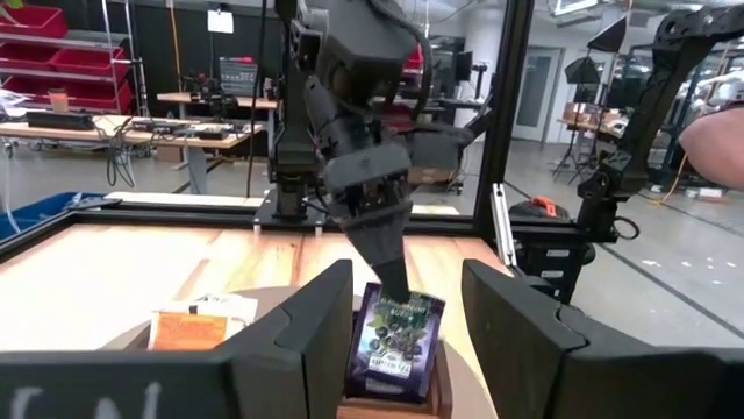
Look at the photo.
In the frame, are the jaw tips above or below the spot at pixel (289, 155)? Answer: Below.
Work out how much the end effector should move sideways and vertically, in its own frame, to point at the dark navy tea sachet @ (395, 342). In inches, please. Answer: Right 0.2 in and down 5.7 in.
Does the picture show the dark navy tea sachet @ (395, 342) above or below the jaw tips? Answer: Below.
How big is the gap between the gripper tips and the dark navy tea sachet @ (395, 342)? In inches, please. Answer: Roughly 8.3 in.
